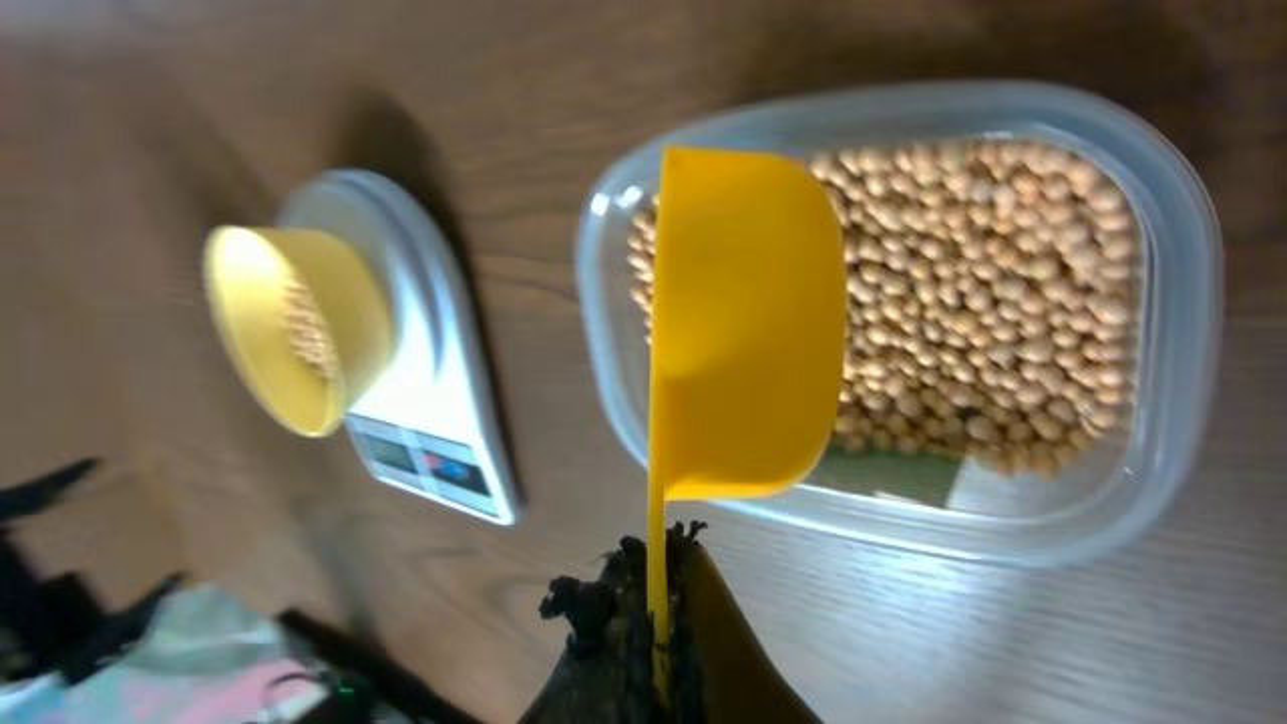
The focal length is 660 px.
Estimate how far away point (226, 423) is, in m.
0.695
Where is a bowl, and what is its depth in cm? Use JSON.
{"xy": [252, 308], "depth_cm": 38.4}
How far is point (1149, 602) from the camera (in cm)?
21.7
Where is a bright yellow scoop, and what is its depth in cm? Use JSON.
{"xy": [749, 292], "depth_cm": 9.7}
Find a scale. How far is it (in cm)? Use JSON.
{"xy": [423, 425], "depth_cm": 41.0}
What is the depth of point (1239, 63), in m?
0.162
